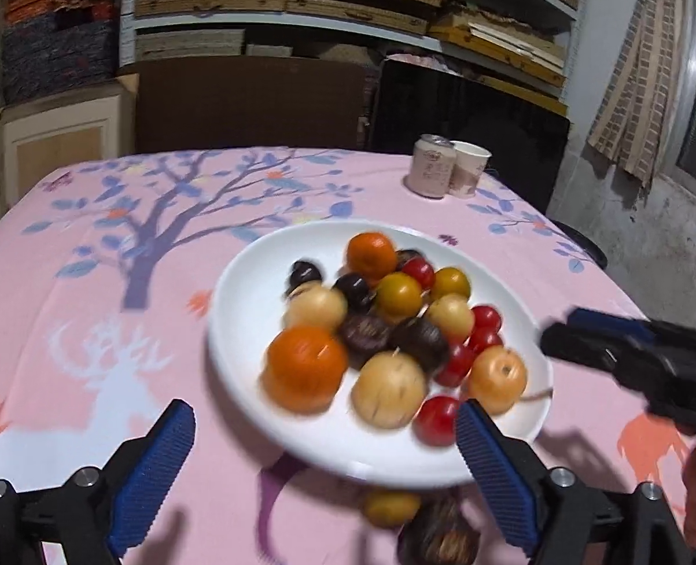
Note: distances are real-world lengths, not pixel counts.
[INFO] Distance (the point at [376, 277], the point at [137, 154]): 46.7 in.
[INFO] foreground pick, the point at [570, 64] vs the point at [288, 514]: The point at [288, 514].
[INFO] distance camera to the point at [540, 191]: 61.5 in.
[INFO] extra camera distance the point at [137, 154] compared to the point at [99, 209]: 27.7 in.
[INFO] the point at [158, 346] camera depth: 8.9 in.
